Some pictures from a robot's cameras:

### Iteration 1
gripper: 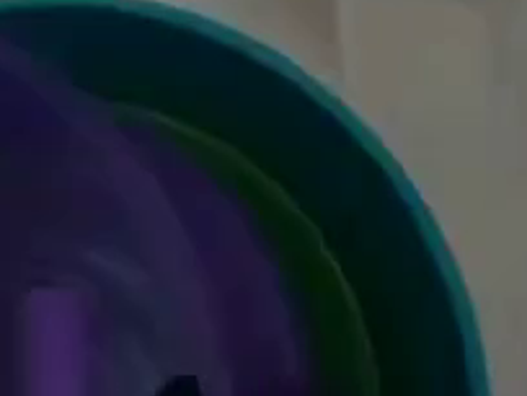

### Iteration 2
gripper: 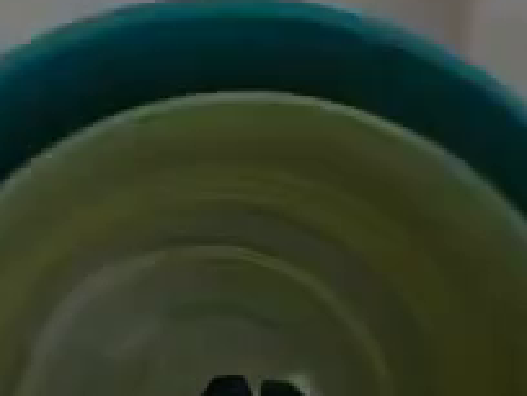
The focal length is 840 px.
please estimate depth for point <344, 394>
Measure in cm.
Approx. 17cm
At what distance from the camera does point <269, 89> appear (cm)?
Approx. 14cm
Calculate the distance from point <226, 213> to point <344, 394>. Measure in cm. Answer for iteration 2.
Approx. 5cm
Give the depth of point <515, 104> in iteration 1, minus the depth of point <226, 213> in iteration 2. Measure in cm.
11cm
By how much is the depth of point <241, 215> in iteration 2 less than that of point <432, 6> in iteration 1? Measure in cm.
12cm
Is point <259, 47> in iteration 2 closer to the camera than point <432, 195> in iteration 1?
Yes
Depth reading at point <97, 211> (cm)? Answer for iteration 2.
Approx. 14cm
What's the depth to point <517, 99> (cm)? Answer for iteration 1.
Approx. 26cm
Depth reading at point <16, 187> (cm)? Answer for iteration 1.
Approx. 13cm
